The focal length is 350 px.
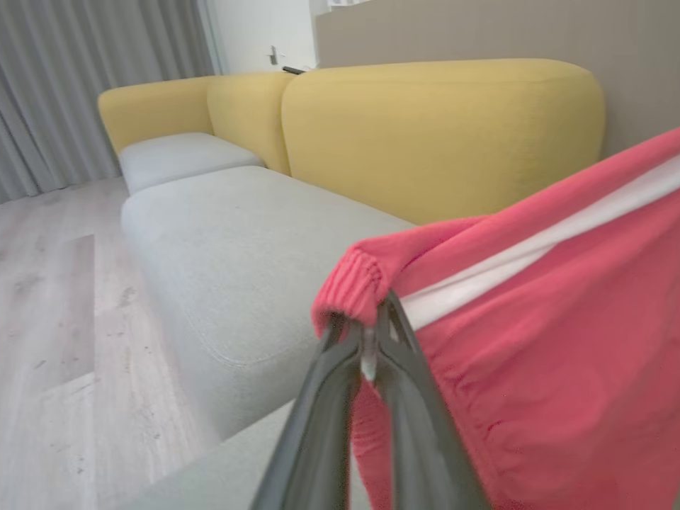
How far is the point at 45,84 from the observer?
2.60 meters

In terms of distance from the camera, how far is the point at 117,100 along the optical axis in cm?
225.9

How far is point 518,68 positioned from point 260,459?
0.78m

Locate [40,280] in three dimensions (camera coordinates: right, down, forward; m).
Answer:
(-1.278, 0.108, 1.523)

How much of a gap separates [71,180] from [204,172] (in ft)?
6.91

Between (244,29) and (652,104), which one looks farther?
(244,29)

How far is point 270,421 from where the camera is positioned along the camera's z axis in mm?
409

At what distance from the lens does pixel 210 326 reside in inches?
22.95

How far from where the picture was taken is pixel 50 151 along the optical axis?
9.014ft

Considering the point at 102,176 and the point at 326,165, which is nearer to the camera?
the point at 326,165

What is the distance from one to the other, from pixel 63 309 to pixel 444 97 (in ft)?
4.79

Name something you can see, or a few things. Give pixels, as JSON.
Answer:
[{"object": "ribbed red hem", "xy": [353, 286]}]

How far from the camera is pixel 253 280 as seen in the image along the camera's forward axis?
651 millimetres

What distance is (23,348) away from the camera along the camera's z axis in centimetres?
113.0

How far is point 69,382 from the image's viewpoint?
3.194 feet

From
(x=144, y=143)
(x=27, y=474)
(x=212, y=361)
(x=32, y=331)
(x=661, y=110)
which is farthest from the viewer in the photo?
(x=144, y=143)

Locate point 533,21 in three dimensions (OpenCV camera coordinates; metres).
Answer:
(0.467, -0.566, 0.808)

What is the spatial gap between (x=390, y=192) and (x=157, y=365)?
82.3 cm
